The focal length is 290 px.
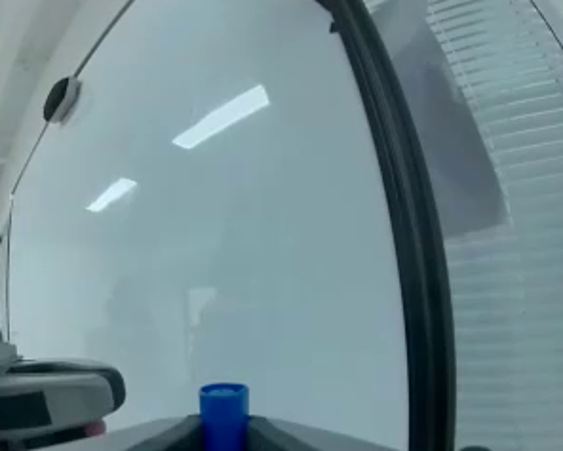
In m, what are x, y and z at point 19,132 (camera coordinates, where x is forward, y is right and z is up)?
(2.593, -3.066, 1.291)

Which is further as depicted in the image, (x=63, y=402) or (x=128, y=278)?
(x=128, y=278)

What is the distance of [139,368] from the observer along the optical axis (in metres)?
0.234

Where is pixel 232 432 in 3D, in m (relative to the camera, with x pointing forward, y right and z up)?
(0.087, -0.015, -0.075)

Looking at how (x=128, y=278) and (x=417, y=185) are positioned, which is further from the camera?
(x=128, y=278)

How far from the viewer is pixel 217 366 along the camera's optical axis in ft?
0.603

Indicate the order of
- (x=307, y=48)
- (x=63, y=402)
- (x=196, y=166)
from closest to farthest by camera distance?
(x=63, y=402)
(x=307, y=48)
(x=196, y=166)

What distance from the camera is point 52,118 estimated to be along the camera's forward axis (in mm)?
480

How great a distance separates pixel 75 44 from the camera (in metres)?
1.590

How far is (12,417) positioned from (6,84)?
3584mm

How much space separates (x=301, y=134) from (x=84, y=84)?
50.5 centimetres

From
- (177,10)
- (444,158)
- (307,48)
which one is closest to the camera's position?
(444,158)

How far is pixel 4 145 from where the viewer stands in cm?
270.5

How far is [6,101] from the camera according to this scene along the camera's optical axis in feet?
7.159

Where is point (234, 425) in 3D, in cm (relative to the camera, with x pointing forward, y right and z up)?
(8.8, -1.5, -7.2)

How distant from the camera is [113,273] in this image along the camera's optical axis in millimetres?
284

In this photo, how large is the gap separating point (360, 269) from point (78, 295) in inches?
15.11

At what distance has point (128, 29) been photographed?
372 millimetres

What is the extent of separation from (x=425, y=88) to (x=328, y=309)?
13.9 centimetres

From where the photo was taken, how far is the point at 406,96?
0.166 meters

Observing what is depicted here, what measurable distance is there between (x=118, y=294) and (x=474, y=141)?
329 mm

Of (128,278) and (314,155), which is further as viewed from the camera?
(128,278)
